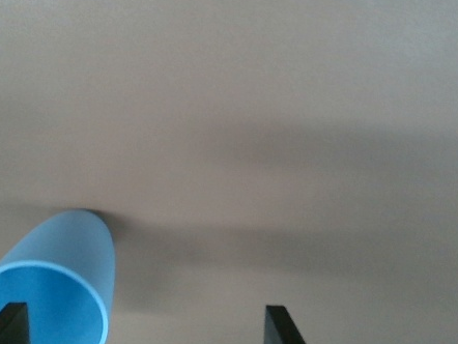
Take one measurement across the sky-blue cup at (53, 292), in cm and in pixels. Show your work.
True span ≈ 7.5 cm
Edge pixels: (10, 251), (105, 342)
Span in pixels = sqrt((105 - 10)^2 + (342 - 251)^2) = 132 px
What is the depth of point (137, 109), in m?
0.29
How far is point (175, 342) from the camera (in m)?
0.35
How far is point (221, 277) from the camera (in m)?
0.33
